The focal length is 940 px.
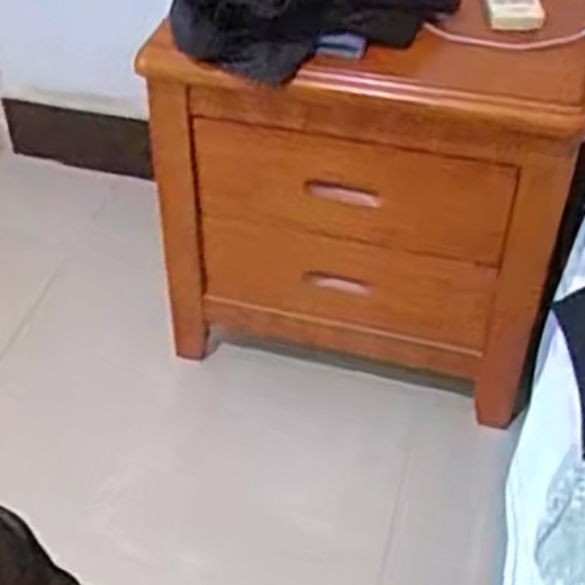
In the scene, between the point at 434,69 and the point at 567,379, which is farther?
the point at 434,69

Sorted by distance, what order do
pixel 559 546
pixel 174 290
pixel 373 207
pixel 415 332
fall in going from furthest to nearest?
pixel 174 290 > pixel 415 332 > pixel 373 207 > pixel 559 546

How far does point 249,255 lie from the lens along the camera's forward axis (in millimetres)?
1187

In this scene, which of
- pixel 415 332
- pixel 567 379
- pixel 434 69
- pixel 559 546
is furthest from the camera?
pixel 415 332

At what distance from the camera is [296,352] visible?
1323mm

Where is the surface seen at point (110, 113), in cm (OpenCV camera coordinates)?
(-31.0, -30.5, 157.8)

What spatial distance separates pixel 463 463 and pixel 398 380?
0.138 m

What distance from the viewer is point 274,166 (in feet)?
3.519

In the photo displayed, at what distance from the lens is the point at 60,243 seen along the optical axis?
5.420 ft

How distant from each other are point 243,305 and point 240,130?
28.8 cm

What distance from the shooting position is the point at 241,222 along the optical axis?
115.4cm

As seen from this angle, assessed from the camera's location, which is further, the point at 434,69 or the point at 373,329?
the point at 373,329

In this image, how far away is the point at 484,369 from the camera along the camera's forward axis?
3.905 feet

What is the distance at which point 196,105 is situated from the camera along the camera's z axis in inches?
41.27

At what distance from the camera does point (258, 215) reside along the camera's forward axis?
1138 millimetres

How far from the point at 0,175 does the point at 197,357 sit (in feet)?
2.009

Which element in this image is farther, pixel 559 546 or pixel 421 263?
pixel 421 263

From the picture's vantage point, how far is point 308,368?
1.338m

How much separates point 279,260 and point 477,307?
247 millimetres

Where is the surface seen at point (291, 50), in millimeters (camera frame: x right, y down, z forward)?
(-1, -253, 983)

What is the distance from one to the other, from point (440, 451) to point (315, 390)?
19.3cm

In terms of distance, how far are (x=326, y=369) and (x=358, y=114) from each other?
447 millimetres

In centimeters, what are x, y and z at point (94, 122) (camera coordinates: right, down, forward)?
(-34.1, -29.2, 159.6)
